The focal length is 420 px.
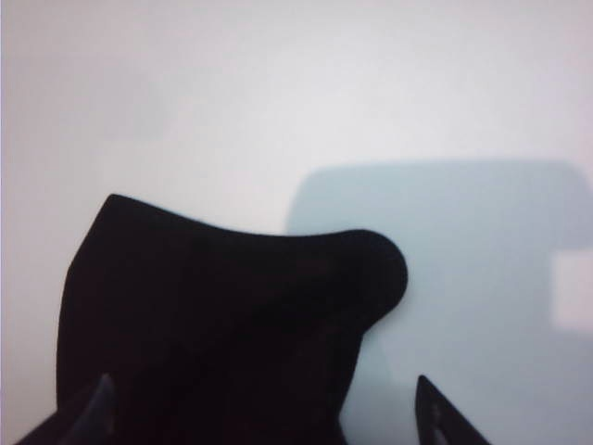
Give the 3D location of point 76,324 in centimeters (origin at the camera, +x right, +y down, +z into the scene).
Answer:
(-7.4, 3.4, 13.9)

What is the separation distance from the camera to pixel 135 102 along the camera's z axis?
149 millimetres

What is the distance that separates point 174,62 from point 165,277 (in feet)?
0.244

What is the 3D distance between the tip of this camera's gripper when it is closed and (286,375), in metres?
0.024

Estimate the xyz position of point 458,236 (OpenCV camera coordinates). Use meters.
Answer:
(0.043, 0.004, 0.118)

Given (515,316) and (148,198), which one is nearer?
(515,316)

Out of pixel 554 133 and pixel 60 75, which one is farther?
pixel 60 75

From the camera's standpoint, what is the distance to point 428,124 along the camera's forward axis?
4.90 inches

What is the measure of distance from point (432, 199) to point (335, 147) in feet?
0.107

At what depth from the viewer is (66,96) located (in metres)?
0.156

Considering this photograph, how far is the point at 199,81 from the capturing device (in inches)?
5.68

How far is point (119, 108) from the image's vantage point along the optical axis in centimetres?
15.0

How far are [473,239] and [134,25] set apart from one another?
137mm

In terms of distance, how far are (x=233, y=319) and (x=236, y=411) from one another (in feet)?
0.083

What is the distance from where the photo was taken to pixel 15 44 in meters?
0.166

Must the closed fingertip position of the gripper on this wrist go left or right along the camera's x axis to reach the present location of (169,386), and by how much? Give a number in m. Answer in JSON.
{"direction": "left", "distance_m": 0.031}

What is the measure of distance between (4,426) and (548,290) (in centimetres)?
17.4

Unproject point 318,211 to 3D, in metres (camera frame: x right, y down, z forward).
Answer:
(0.005, -0.003, 0.128)

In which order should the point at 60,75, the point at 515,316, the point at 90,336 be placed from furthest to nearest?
the point at 60,75 → the point at 90,336 → the point at 515,316

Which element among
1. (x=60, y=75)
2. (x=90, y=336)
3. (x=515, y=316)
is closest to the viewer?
(x=515, y=316)

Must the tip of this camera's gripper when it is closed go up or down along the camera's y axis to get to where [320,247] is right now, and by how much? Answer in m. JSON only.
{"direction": "up", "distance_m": 0.030}

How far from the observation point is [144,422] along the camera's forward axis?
0.127m

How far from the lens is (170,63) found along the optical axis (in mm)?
148

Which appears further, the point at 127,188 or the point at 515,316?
the point at 127,188

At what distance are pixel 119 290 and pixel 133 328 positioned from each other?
0.044 feet

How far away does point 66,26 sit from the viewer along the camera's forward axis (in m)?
0.161

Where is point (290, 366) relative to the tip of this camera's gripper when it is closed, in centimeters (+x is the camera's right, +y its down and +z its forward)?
(0.6, 0.4, 2.2)
